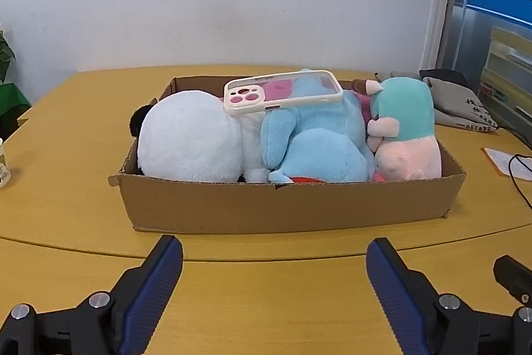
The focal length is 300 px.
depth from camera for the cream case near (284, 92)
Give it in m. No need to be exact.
0.36 meters
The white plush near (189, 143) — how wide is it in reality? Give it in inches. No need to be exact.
6 inches
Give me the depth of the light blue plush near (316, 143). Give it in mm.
333 millimeters
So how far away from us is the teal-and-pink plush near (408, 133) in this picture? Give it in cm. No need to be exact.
35 centimeters
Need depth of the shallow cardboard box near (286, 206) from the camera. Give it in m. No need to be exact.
0.32 meters
